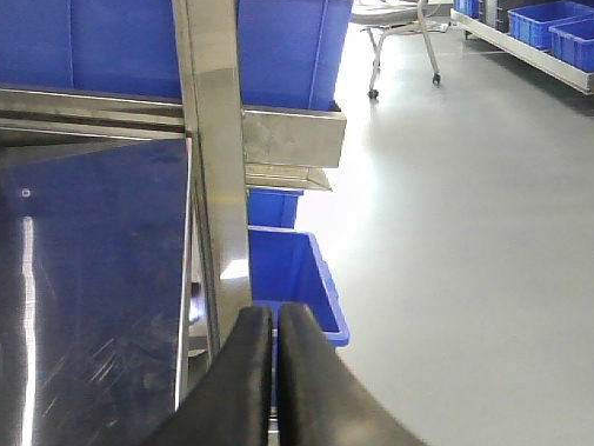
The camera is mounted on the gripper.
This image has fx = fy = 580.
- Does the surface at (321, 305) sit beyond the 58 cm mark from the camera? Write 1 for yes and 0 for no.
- 1
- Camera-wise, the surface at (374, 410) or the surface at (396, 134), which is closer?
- the surface at (374, 410)
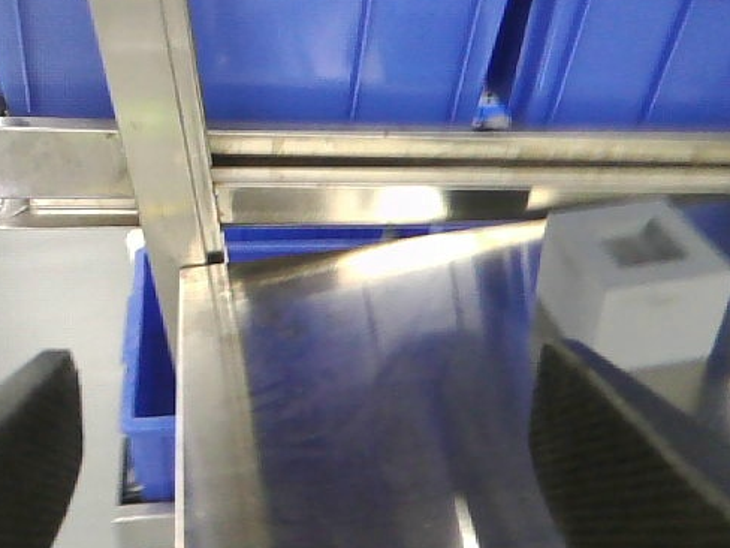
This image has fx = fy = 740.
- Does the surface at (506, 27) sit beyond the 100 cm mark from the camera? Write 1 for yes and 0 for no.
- 0
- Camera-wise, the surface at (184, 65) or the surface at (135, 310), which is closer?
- the surface at (184, 65)
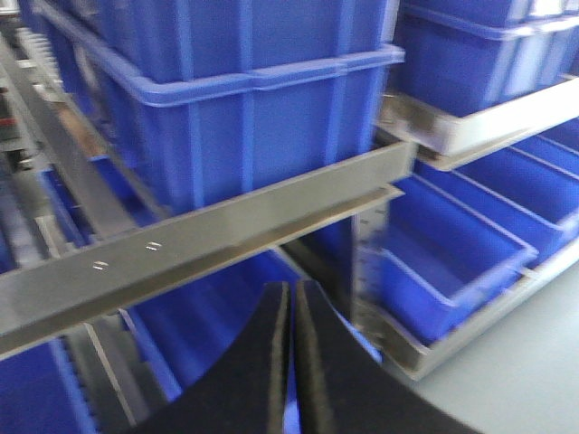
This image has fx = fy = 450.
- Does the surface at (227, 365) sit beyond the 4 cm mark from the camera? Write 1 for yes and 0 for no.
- 1
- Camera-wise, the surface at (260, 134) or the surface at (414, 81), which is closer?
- the surface at (260, 134)
